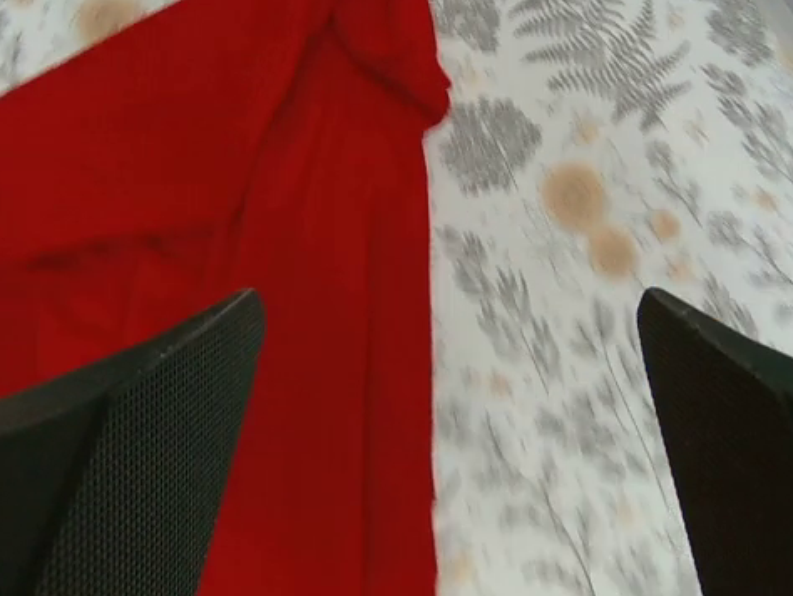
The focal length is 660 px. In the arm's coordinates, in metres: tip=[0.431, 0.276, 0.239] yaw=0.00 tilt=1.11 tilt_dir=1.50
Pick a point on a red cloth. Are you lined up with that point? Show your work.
Red cloth: pixel (226, 148)
Where the gripper would land if it went straight down: (399, 344)
Offset right in the picture ≈ -0.097 m
Offset up in the picture ≈ 0.104 m
Picture right, in the arm's axes = (cos(yaw), sin(yaw)) = (cos(0.00), sin(0.00)) = (1.000, 0.000)
Picture up, in the arm's axes = (-sin(yaw), cos(yaw)) = (0.000, 1.000)
Move = offset right · picture right + offset up · picture up = -0.097 · (1.000, 0.000) + 0.104 · (0.000, 1.000) = (-0.097, 0.104) m
Target = tip + move = (0.431, 0.276) + (-0.097, 0.104) = (0.334, 0.380) m
Distance to move = √((-0.097)² + 0.104²) = 0.142 m
Lined up (within 0.02 m)? 0.142 ≥ 0.02, so no
